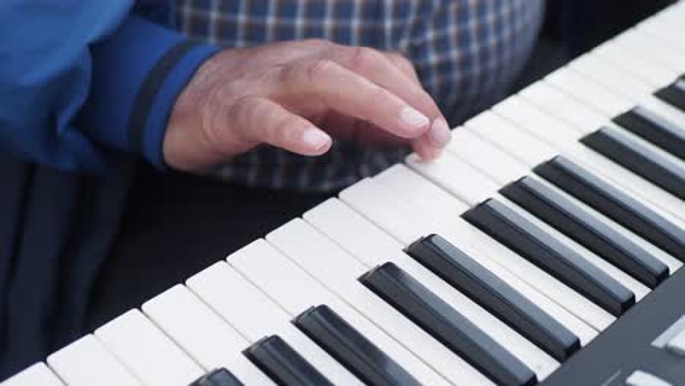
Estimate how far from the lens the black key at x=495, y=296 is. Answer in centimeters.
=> Its depth is about 65.5 centimeters.
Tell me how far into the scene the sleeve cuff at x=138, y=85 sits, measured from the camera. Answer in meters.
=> Maybe 0.798 meters.
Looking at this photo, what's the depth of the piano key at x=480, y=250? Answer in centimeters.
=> I'd estimate 67.8 centimeters.
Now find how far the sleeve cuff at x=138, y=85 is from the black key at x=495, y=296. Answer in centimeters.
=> Approximately 24.2 centimeters.
